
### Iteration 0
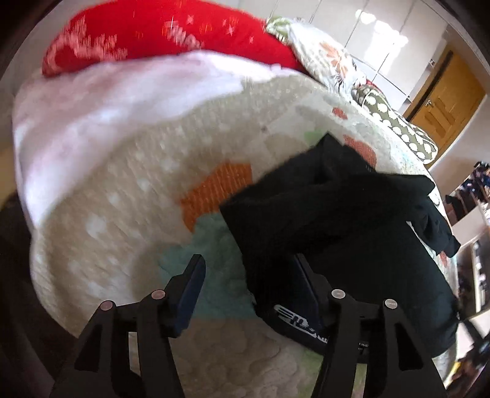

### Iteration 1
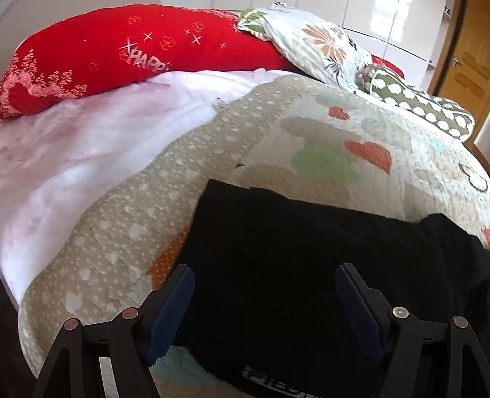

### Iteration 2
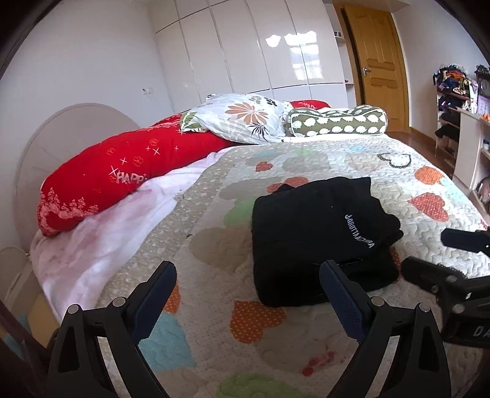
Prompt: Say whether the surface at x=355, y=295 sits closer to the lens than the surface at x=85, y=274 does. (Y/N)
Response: Y

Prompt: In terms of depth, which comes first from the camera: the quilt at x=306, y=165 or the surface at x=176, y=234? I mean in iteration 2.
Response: Pretty sure it's the surface at x=176, y=234.

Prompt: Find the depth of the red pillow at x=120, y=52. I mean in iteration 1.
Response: The camera is 0.462m from the red pillow at x=120, y=52.

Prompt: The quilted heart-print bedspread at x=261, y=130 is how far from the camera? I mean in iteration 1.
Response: I'd estimate 0.377m.

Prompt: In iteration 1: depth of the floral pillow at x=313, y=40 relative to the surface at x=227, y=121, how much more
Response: The floral pillow at x=313, y=40 is farther by 0.189m.

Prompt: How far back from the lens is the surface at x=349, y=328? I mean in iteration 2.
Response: Estimated at 0.067m.

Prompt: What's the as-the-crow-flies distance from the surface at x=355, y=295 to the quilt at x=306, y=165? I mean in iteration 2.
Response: Roughly 0.477m.

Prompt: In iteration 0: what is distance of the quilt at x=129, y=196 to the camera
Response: The camera is 0.192m from the quilt at x=129, y=196.

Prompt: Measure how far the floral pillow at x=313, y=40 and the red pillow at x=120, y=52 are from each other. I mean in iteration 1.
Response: The distance is about 0.553m.

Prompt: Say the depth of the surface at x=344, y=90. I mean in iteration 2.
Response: The camera is 1.582m from the surface at x=344, y=90.

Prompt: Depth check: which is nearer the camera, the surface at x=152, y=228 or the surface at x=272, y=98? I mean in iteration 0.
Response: The surface at x=152, y=228, I think.

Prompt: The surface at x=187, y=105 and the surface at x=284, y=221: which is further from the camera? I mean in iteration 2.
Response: The surface at x=187, y=105 is the more distant one.

